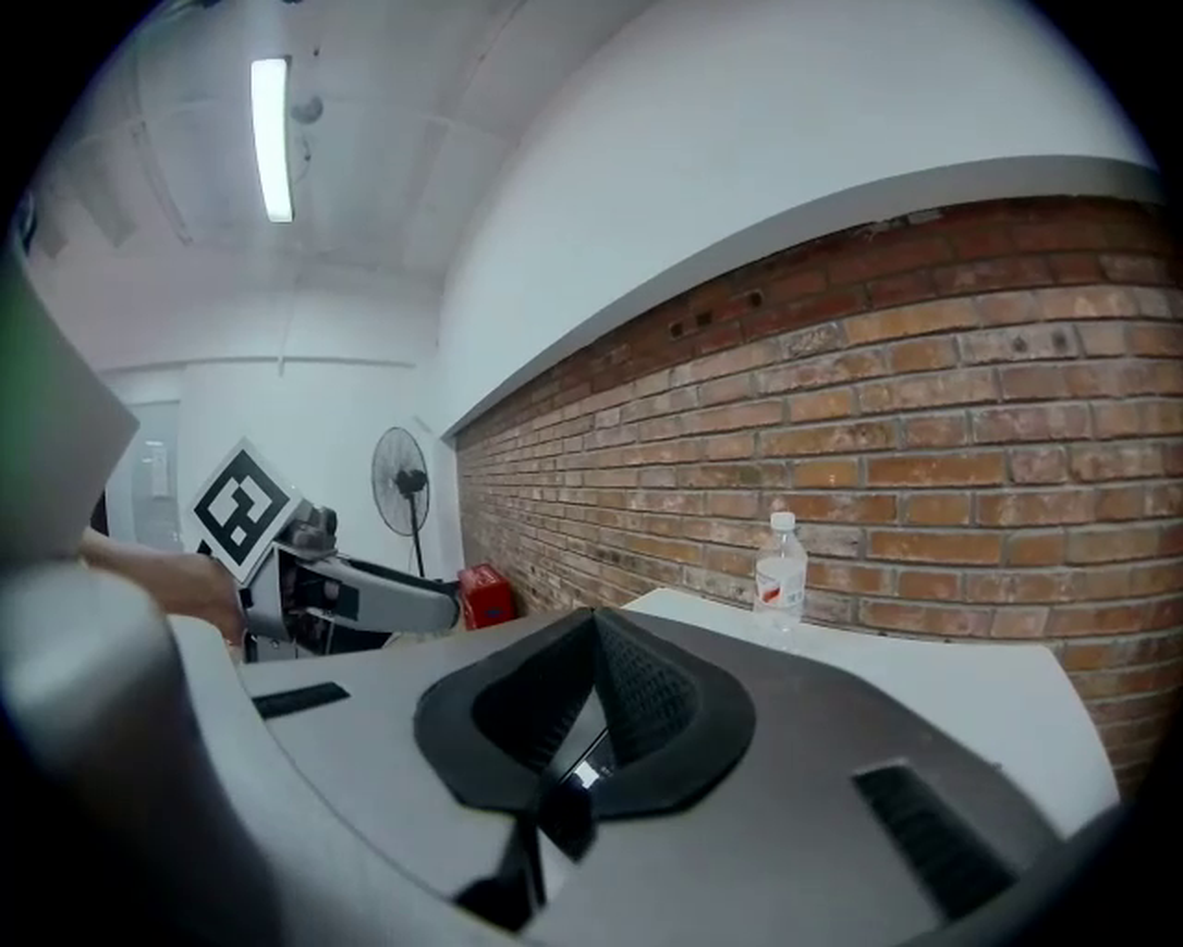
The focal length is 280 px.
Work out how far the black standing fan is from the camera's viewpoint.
187.2 cm
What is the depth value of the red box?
124.1 cm
